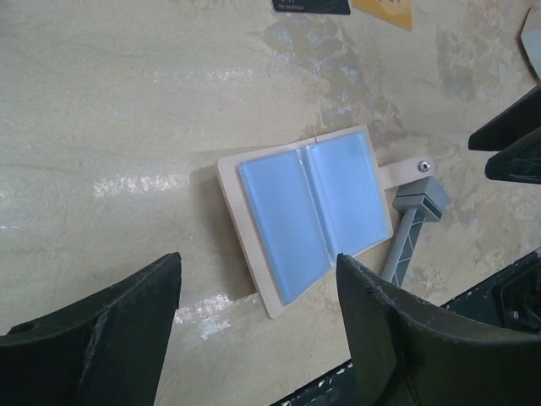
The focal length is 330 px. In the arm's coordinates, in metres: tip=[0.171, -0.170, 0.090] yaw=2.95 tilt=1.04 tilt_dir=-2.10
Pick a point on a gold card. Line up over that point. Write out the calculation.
Gold card: at (402, 19)
Going straight down, the gripper lands at: (203, 254)
Error right in the picture ≈ 0.202 m
Error up in the picture ≈ 0.236 m
Picture right, in the arm's axes = (cos(yaw), sin(yaw)) = (cos(2.95), sin(2.95)) = (-0.982, 0.190)
Picture up, in the arm's axes = (-sin(yaw), cos(yaw)) = (-0.190, -0.982)
Move = error right · picture right + error up · picture up = 0.202 · (-0.982, 0.190) + 0.236 · (-0.190, -0.982) = (-0.243, -0.193) m
Goal = tip + move = (0.171, -0.170) + (-0.243, -0.193) = (-0.072, -0.363) m
Distance to move = √((-0.243)² + (-0.193)²) = 0.310 m
Already lined up (within 0.02 m)? 0.310 ≥ 0.02, so no
